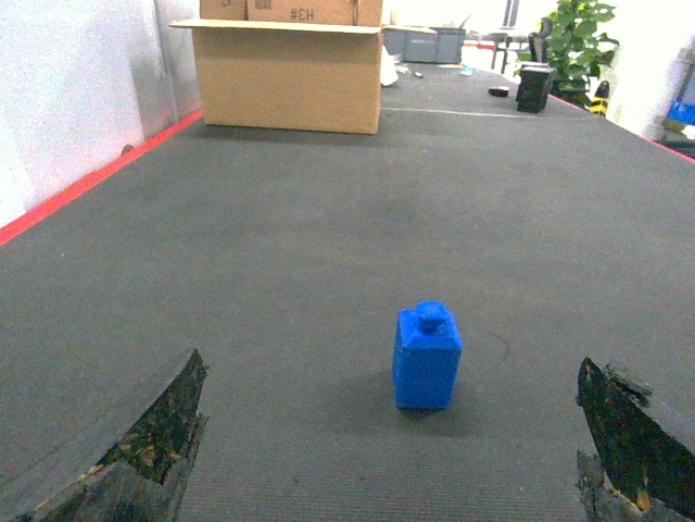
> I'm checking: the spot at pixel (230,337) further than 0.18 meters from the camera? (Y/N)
Y
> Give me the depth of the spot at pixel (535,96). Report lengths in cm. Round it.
151 centimeters
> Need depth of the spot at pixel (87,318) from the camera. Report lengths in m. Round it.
0.46 meters
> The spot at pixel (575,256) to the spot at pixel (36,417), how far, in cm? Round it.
64 centimeters
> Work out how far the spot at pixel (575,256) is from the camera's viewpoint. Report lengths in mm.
619 millimeters
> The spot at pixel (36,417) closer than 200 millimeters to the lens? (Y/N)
N
